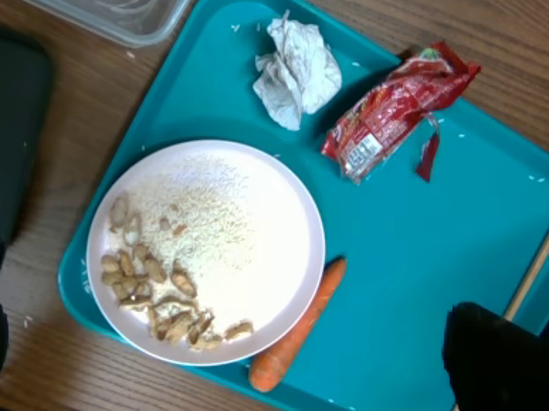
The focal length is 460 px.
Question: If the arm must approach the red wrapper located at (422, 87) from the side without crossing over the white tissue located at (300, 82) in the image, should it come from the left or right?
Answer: Right.

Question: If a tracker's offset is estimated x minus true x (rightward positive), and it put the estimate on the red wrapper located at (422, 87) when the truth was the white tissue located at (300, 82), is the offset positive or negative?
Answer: Positive.

